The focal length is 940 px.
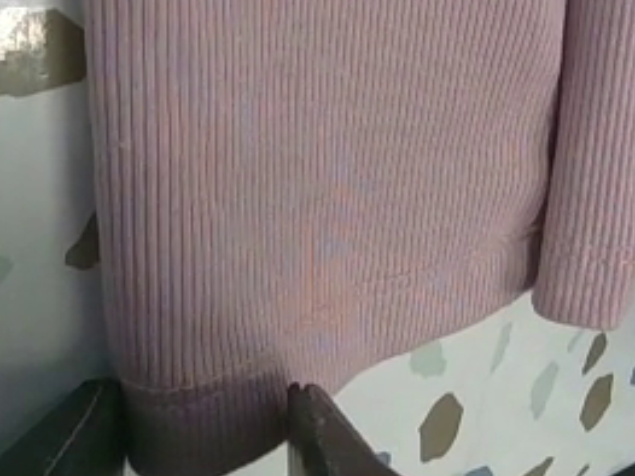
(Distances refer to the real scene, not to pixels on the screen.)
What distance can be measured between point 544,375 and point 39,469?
169mm

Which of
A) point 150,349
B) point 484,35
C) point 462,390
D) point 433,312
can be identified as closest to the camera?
point 150,349

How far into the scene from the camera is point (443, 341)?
0.680 feet

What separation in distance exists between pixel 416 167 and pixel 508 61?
2.4 cm

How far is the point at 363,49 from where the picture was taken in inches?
5.67

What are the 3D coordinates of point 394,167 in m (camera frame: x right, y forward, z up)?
(0.012, 0.157, 0.012)

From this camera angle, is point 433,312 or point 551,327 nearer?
point 433,312

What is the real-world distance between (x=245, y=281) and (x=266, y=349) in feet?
0.044

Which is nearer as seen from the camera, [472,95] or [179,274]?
[179,274]

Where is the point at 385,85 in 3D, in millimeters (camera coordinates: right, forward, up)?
(10, 149, 24)

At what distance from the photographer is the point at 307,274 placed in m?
0.150

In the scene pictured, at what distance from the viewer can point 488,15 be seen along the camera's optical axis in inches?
6.10

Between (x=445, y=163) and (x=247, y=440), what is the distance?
2.26 inches

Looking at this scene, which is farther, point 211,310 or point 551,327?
point 551,327

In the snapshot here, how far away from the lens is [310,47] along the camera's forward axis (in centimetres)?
13.7

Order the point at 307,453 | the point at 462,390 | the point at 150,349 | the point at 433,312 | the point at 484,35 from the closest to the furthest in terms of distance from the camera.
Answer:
1. the point at 307,453
2. the point at 150,349
3. the point at 484,35
4. the point at 433,312
5. the point at 462,390

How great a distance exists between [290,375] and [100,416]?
0.038 m

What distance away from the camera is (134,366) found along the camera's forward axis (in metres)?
0.137

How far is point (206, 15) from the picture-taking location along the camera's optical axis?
0.401 feet

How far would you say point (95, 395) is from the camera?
13.1 centimetres

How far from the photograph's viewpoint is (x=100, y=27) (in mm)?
118

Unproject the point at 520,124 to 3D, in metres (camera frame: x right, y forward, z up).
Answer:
(0.036, 0.169, 0.020)
